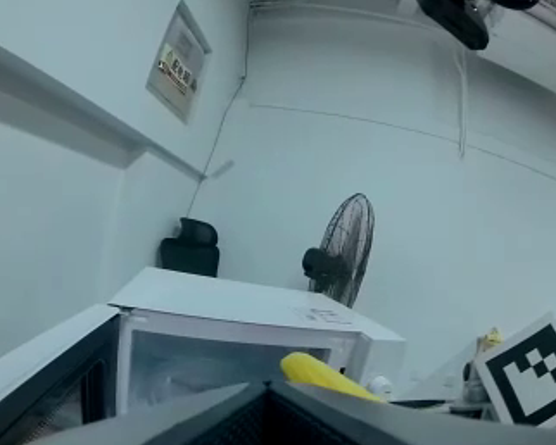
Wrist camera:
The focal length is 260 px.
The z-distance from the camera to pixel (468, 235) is 1.7 meters.
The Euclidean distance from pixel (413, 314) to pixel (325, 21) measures 2.4 meters.
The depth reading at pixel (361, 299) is 1.7 meters.
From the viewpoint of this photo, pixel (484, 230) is 1.7 meters away.
